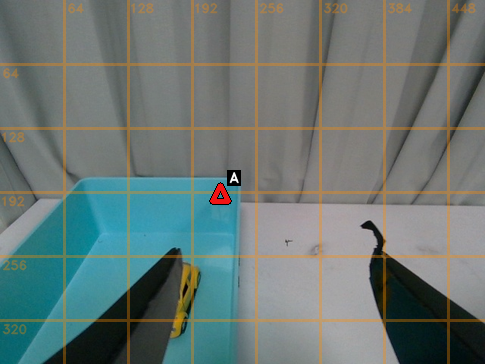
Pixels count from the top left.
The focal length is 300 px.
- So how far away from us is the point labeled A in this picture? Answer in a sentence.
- The depth of the point labeled A is 459 millimeters.
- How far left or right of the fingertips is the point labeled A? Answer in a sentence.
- The off-center distance of the point labeled A from the gripper centerline is 42 millimeters left.
